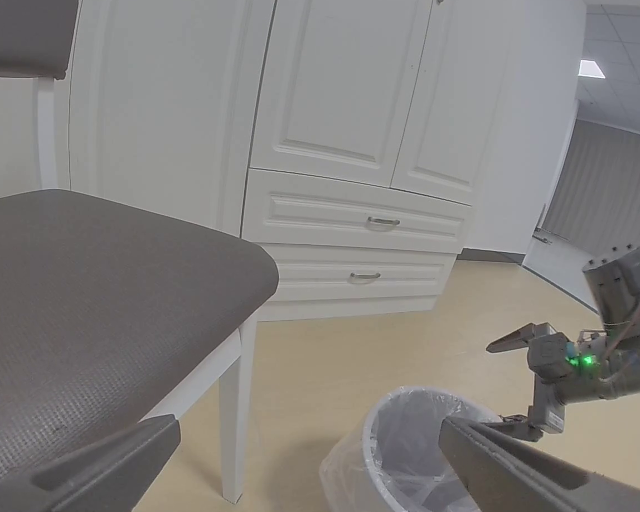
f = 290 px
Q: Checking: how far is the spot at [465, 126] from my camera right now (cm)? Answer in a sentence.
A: The spot at [465, 126] sits about 82 cm away.
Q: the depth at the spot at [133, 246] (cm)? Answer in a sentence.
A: The camera is 18 cm from the spot at [133, 246].
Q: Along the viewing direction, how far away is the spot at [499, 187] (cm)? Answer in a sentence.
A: That's 177 cm.
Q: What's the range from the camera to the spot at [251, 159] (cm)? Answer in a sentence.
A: The spot at [251, 159] sits about 64 cm away.
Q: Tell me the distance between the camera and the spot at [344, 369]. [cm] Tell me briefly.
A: Maybe 74 cm.
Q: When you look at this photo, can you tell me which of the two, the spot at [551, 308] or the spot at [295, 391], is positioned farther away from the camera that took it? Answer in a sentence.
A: My answer is the spot at [551, 308].
